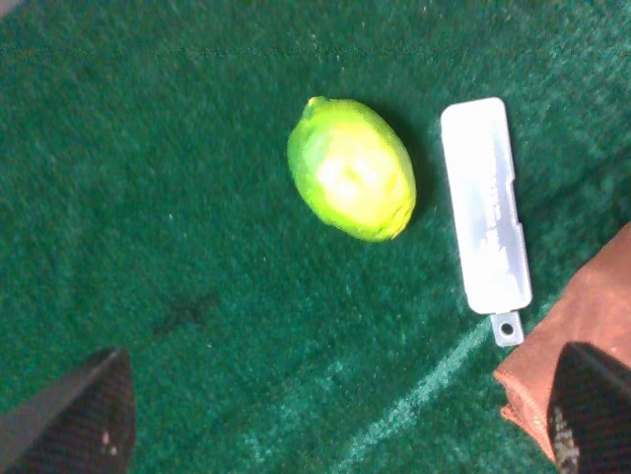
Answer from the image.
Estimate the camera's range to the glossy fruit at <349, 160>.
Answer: roughly 0.314 meters
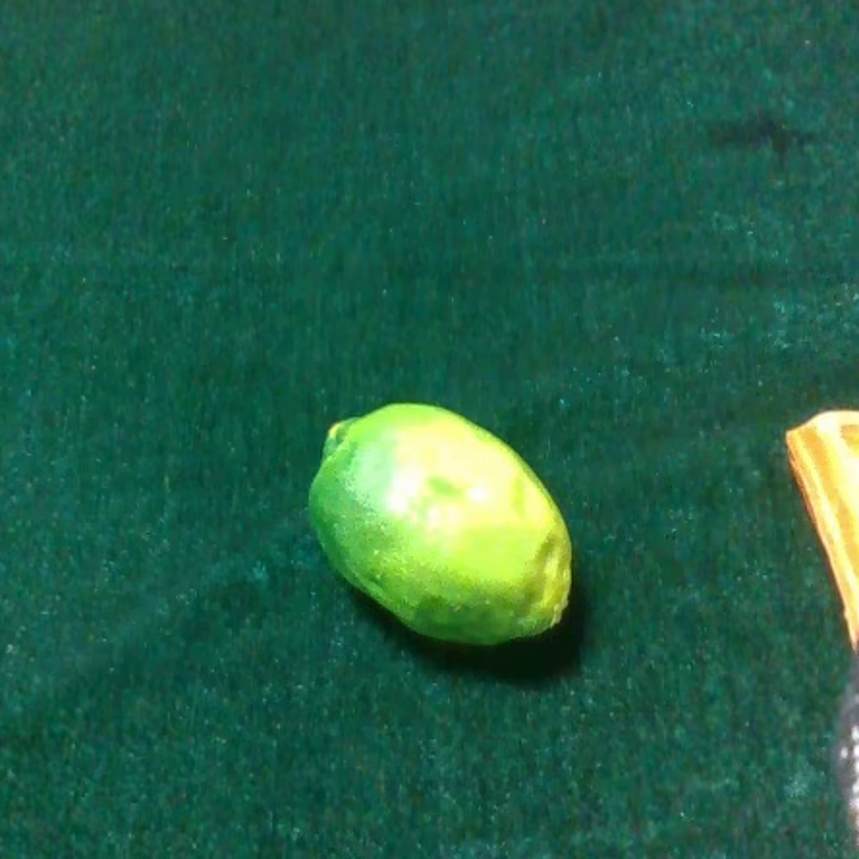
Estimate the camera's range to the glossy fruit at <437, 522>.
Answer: roughly 0.332 meters
